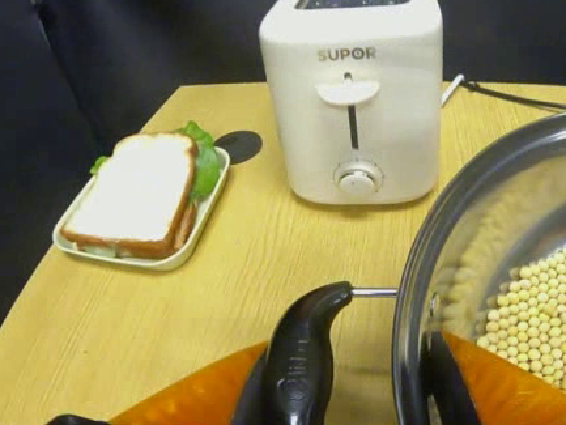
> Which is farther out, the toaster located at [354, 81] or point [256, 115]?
point [256, 115]
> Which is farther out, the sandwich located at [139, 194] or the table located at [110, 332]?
sandwich
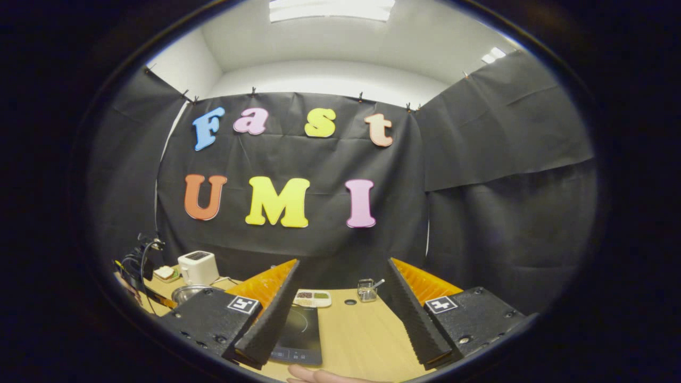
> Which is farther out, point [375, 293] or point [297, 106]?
point [297, 106]
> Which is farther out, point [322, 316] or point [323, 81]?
point [323, 81]
